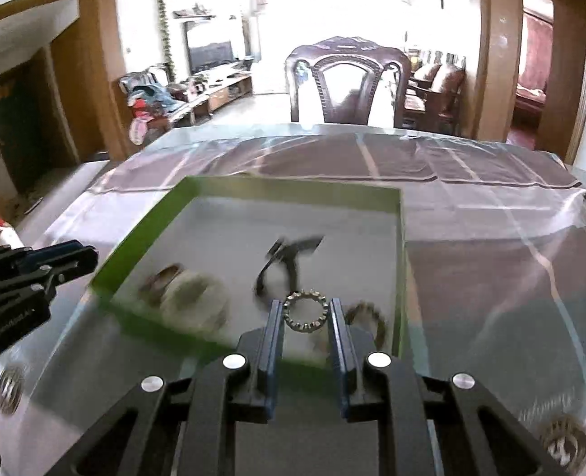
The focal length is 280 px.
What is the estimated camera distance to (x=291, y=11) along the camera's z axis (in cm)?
415.2

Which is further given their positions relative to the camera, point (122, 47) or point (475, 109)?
point (122, 47)

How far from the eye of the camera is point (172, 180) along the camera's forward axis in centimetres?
51.0

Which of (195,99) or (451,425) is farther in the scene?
(195,99)

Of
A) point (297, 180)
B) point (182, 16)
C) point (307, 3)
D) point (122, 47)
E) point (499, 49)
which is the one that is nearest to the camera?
point (297, 180)

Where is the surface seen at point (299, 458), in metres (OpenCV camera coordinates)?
(0.003, 0.165, 0.161)

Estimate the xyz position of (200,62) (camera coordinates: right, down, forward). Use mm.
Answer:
(-1492, -2746, 3563)

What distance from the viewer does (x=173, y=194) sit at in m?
0.330

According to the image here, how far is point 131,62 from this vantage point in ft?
8.038

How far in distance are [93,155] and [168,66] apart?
1.643 meters

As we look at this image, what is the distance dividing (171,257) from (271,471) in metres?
0.266

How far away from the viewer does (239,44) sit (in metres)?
4.462

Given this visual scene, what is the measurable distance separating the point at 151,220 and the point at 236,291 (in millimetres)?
133

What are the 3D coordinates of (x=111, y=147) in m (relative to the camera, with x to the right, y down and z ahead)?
(-2.232, -1.102, 2.748)

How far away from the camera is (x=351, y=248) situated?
312mm

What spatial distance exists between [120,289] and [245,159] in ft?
1.173

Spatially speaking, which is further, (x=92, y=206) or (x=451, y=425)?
(x=92, y=206)

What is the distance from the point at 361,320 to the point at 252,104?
4269 millimetres

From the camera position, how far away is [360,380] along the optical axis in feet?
0.239

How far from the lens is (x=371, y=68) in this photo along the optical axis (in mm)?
793

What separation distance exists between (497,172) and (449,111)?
214.1 cm

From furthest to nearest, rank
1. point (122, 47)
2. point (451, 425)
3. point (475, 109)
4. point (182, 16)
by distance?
1. point (182, 16)
2. point (122, 47)
3. point (475, 109)
4. point (451, 425)

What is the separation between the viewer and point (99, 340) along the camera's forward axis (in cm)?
24.7
